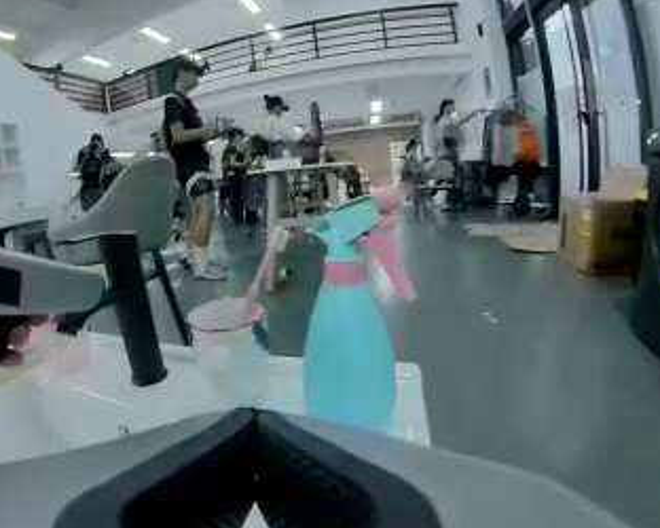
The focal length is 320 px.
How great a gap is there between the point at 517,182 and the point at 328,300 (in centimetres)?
461.8

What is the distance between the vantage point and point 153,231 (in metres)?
0.819

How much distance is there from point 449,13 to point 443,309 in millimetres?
5726

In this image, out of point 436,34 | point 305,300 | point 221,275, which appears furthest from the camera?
point 436,34

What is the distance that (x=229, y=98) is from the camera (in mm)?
5492

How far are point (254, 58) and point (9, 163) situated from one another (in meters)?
4.597

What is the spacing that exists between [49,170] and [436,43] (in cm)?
646.7

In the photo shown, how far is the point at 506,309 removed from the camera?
61.81 inches

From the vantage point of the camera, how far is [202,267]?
7.767ft

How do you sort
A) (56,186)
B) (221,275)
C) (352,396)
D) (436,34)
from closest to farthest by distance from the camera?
(352,396) → (221,275) → (56,186) → (436,34)

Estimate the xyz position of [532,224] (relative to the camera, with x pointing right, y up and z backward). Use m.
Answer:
(2.167, 0.394, -3.262)

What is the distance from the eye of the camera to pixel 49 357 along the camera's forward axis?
301 millimetres

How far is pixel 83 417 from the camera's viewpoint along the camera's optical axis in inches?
9.81

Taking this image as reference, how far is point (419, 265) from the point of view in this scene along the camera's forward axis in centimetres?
235.1

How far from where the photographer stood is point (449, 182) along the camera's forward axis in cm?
448.9

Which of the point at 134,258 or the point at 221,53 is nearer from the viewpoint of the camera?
the point at 134,258

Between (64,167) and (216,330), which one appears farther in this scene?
(64,167)

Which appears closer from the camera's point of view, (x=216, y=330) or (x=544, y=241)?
(x=216, y=330)

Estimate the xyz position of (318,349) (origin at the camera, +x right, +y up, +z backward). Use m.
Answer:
(-0.008, -0.068, -0.253)

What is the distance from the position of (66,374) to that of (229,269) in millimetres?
2186

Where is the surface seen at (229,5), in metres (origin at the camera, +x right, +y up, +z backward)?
(-1.790, 5.303, -5.149)

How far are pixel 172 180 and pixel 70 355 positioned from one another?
2.275ft

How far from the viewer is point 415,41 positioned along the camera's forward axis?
4954 millimetres
